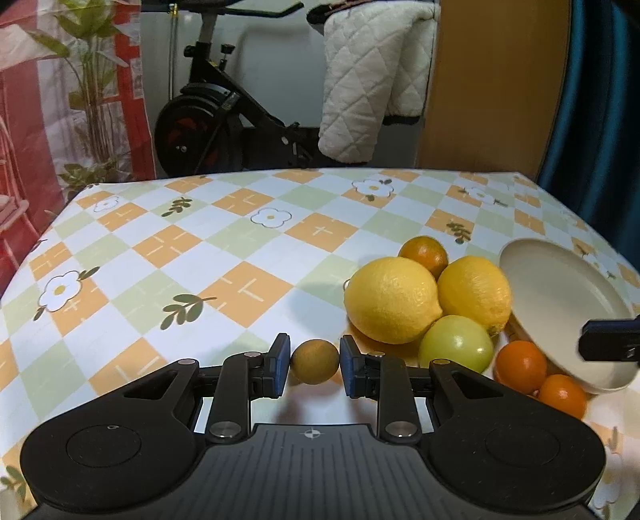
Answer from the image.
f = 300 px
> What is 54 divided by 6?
54 divided by 6 is 9.
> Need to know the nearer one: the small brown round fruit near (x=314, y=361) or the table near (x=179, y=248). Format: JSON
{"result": "small brown round fruit"}
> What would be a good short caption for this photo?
A black gripper reaches toward a small round object beside a group of fruit.
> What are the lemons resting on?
They are on a table covered with a checked, flower-patterned cloth.
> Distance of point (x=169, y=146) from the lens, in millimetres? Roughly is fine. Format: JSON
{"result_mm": 1123}
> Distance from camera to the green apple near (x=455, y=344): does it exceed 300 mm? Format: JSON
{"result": false}
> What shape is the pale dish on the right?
Round and shallow
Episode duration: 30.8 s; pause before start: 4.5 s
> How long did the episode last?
The episode lasted 30.8 s.
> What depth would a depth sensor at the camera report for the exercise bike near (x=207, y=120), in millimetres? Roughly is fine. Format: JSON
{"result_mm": 1005}
